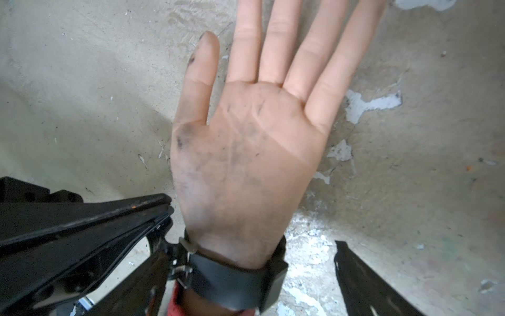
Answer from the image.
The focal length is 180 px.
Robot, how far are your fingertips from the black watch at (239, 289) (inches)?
0.6 in.
